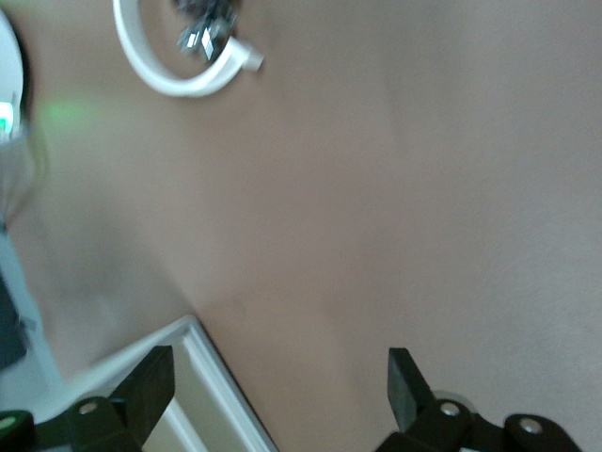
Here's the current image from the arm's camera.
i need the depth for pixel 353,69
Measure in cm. 30.3 cm
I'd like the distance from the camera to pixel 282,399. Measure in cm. 45.6 cm
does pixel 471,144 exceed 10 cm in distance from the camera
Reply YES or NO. YES
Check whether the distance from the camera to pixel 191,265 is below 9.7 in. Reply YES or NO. NO
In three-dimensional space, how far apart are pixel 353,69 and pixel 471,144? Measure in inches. 4.5 in
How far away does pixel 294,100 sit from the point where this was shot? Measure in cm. 33.4 cm
